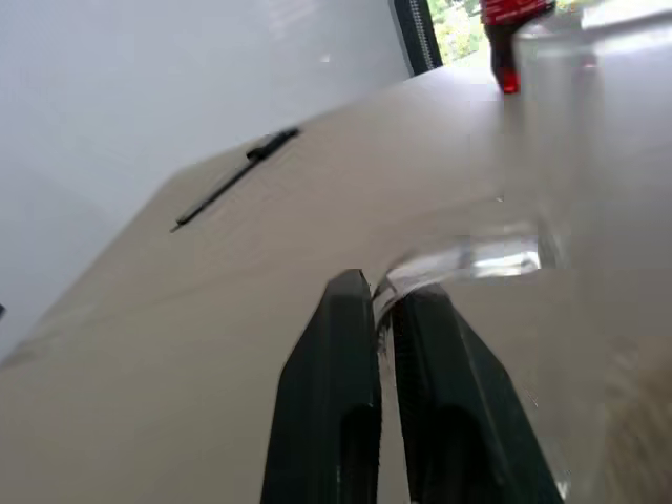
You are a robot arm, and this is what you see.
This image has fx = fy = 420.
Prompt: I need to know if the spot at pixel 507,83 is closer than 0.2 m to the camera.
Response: no

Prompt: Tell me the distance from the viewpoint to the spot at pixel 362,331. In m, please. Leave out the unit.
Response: 0.070

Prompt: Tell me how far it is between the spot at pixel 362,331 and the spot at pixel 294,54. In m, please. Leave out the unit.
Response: 0.844

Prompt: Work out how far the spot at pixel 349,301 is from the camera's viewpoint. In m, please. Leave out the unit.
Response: 0.077

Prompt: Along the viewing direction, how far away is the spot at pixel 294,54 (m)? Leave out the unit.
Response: 0.807

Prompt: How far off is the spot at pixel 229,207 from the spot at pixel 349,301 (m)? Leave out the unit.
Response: 0.369

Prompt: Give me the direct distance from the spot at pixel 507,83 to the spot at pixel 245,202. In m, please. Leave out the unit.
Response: 0.273

